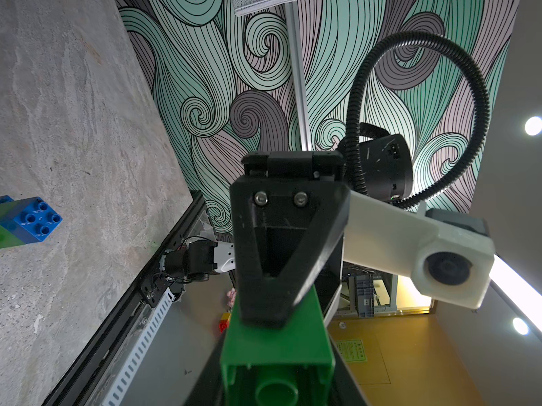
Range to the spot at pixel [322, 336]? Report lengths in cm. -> 7.3 cm
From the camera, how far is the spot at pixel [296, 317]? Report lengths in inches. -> 3.2 in
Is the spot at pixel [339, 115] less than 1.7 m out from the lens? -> yep
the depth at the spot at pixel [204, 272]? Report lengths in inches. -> 20.7 in
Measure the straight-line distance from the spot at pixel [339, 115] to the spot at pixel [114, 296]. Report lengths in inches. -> 27.6 in
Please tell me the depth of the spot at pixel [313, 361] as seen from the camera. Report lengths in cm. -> 6.4 cm
